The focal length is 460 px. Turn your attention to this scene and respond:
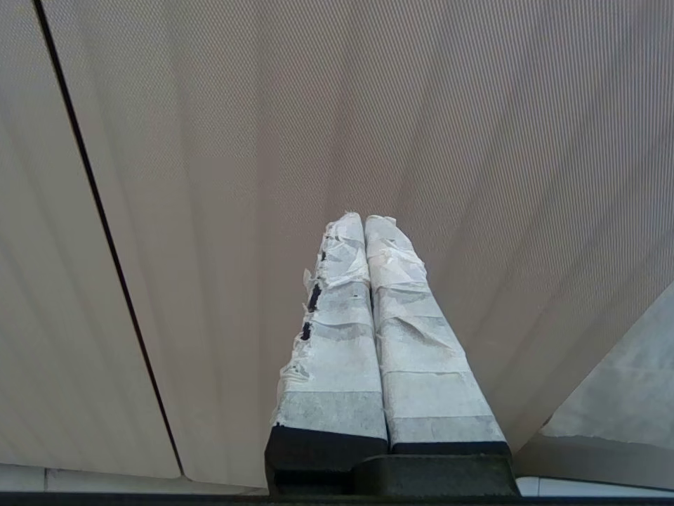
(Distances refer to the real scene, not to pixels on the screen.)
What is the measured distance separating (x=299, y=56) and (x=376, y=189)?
9.1 centimetres

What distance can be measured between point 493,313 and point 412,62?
0.688 feet

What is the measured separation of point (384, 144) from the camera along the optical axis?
0.877 feet

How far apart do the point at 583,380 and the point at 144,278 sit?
0.394m

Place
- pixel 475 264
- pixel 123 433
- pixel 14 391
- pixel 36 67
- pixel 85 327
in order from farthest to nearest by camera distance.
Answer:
pixel 123 433 > pixel 14 391 > pixel 85 327 > pixel 475 264 > pixel 36 67

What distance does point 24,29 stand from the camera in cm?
22.9

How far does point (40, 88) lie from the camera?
25.0 cm

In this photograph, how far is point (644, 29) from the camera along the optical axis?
0.225 m

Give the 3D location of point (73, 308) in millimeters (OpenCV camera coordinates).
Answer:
(-219, 46, 376)

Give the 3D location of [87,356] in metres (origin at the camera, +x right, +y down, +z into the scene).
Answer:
(-0.233, 0.097, 0.423)

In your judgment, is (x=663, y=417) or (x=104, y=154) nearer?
(x=104, y=154)

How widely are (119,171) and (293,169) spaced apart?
0.109 meters

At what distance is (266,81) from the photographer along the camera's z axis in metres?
0.244

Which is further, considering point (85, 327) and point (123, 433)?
point (123, 433)

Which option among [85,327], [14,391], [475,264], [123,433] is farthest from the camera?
[123,433]

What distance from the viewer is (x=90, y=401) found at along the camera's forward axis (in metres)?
0.484

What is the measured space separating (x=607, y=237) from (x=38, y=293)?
0.427 meters

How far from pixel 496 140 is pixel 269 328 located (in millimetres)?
226

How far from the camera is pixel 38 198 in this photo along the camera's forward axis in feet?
0.986

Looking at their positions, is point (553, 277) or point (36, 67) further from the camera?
point (553, 277)

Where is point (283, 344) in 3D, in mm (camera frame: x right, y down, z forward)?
(-46, 79, 395)

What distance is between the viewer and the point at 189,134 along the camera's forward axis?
266 mm

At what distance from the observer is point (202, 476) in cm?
59.8
